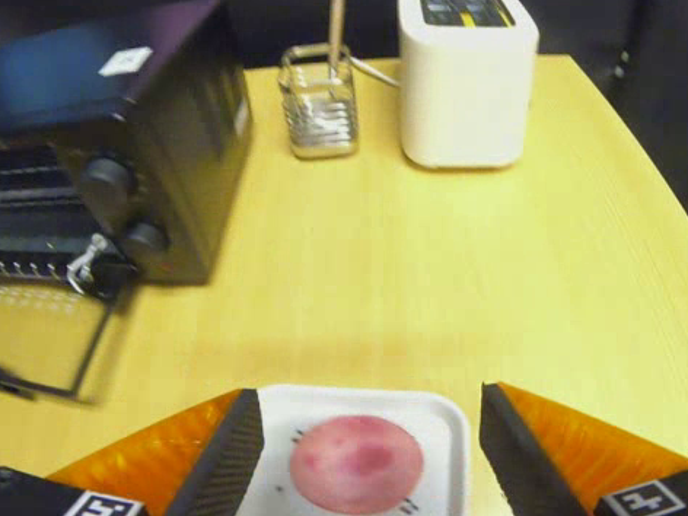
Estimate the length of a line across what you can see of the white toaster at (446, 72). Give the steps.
Real size ≈ 11.9 cm
Edge pixels: (398, 72), (534, 74)
Apparent size = sqrt((534 - 398)^2 + (74 - 72)^2) = 136 px
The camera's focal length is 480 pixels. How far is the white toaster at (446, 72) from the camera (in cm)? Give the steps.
Distance = focal length * real size / apparent size = 480 * 11.9 / 136 = 42.0 cm
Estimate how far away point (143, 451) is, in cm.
9.5
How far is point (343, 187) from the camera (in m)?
0.47
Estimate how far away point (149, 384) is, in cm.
31.1
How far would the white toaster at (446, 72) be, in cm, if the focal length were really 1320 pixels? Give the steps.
Distance = focal length * real size / apparent size = 1320 * 11.9 / 136 = 115.5 cm
